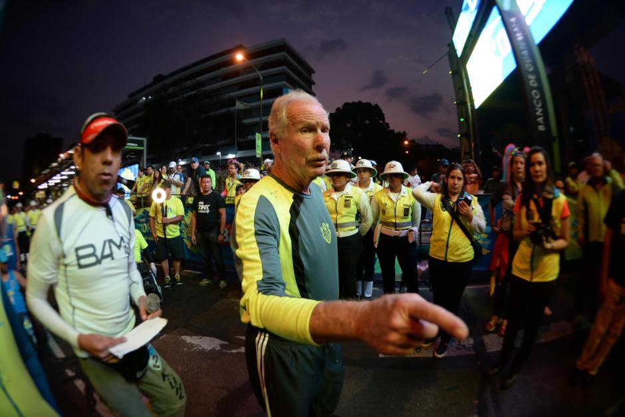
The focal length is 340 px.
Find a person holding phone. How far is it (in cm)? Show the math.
Pixel: (449, 241)
Endpoints: (444, 355), (452, 163)
Size in pixels = √((452 − 444)² + (355 − 163)²) = 192 px
Real size ≈ 165.7 cm
Depth = focal length × real size ÷ size in pixels = 340 × 165.7 ÷ 192 = 293.4 cm
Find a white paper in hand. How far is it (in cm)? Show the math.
Pixel: (139, 336)
Endpoints: (113, 354), (165, 318)
Size in pixels = √((165 − 113)² + (354 − 318)²) = 63 px
Real size ≈ 24.5 cm
Depth = focal length × real size ÷ size in pixels = 340 × 24.5 ÷ 63 = 132.2 cm
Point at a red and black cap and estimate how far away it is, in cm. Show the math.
Pixel: (101, 126)
Endpoints: (80, 129), (127, 130)
Size in pixels = √((127 − 80)² + (130 − 129)²) = 47 px
Real size ≈ 16.7 cm
Depth = focal length × real size ÷ size in pixels = 340 × 16.7 ÷ 47 = 120.8 cm
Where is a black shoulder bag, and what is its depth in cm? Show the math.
Pixel: (465, 232)
Endpoints: (444, 198), (481, 257)
Size in pixels = √((481 − 444)² + (257 − 198)²) = 70 px
Real size ≈ 61.9 cm
Depth = focal length × real size ÷ size in pixels = 340 × 61.9 ÷ 70 = 300.7 cm
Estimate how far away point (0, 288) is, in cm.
113.5
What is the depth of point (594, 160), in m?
1.183
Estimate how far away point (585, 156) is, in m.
1.195
